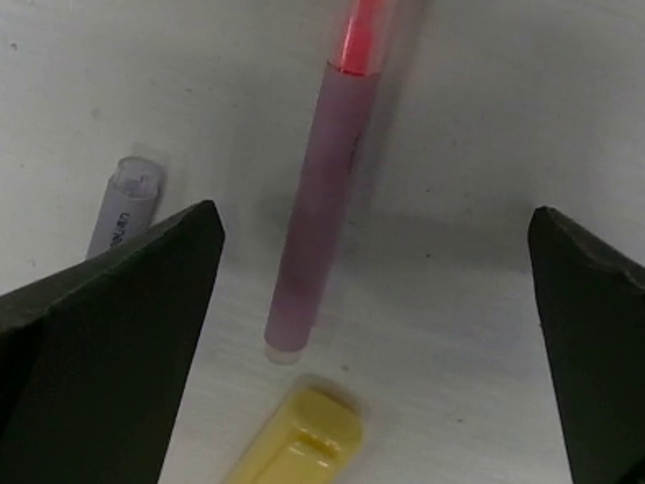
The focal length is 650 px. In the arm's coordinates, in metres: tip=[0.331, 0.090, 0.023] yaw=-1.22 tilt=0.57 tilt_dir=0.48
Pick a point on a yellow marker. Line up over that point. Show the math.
Yellow marker: at (311, 438)
Going straight down, the gripper lands at: (378, 205)
Gap right in the image: about -0.017 m
Gap up in the image: about -0.063 m
Image right, in the arm's axes = (cos(yaw), sin(yaw)) = (cos(-1.22), sin(-1.22)) = (0.344, -0.939)
Image up, in the arm's axes = (-sin(yaw), cos(yaw)) = (0.939, 0.344)
Move = gap right * image right + gap up * image up = -0.017 * (0.344, -0.939) + (-0.063) * (0.939, 0.344) = (-0.065, -0.006) m
New position = tip + move = (0.331, 0.090) + (-0.065, -0.006) = (0.266, 0.084) m
Length of the move = sqrt((-0.065)^2 + (-0.006)^2) = 0.065 m
Already lined up (within 0.02 m)? 0.065 >= 0.02, so no
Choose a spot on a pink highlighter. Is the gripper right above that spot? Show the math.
Pink highlighter: at (347, 89)
Going straight down, the gripper lands at: (378, 205)
Gap right in the image: about -0.006 m
Gap up in the image: about 0.030 m
Image right, in the arm's axes = (cos(yaw), sin(yaw)) = (cos(-1.22), sin(-1.22)) = (0.344, -0.939)
Image up, in the arm's axes = (-sin(yaw), cos(yaw)) = (0.939, 0.344)
Move = gap right * image right + gap up * image up = -0.006 * (0.344, -0.939) + 0.030 * (0.939, 0.344) = (0.026, 0.016) m
New position = tip + move = (0.331, 0.090) + (0.026, 0.016) = (0.357, 0.106) m
Length of the move = sqrt(0.026^2 + 0.016^2) = 0.031 m
Lined up (within 0.02 m)? 0.031 >= 0.02, so no
